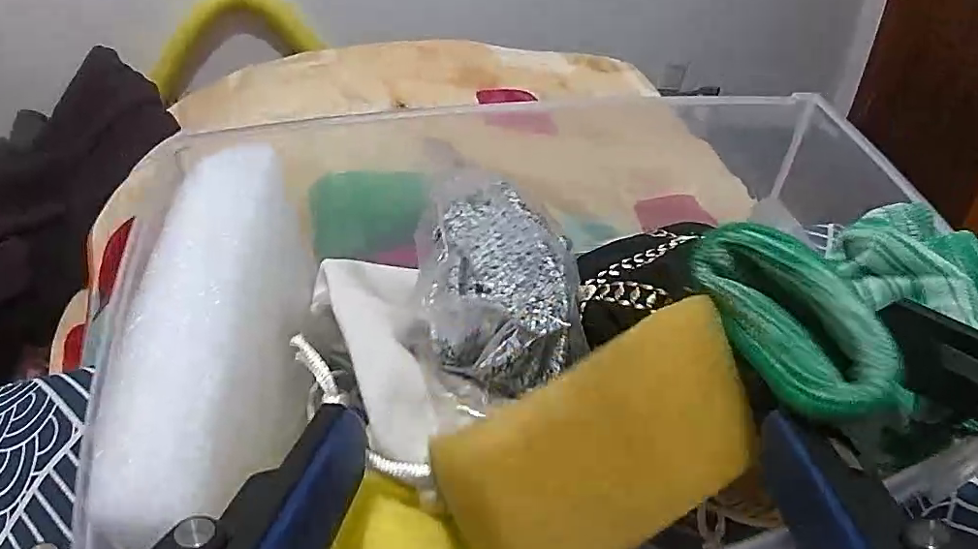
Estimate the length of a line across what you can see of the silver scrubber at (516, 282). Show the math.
Physical size ≈ 3.9 cm
Opposite edges: (421, 295), (577, 274)
Size in the image = √((577 - 421)² + (295 - 274)²) = 157 px
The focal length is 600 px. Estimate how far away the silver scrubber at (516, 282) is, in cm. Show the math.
Distance from the camera = focal length × physical size / size in the image = 600 × 3.9 / 157 = 14.9 cm
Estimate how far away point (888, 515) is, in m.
0.075
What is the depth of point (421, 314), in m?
0.141
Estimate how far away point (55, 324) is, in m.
0.441
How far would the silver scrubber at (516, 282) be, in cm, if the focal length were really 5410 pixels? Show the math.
Distance from the camera = focal length × physical size / size in the image = 5410 × 3.9 / 157 = 134.4 cm
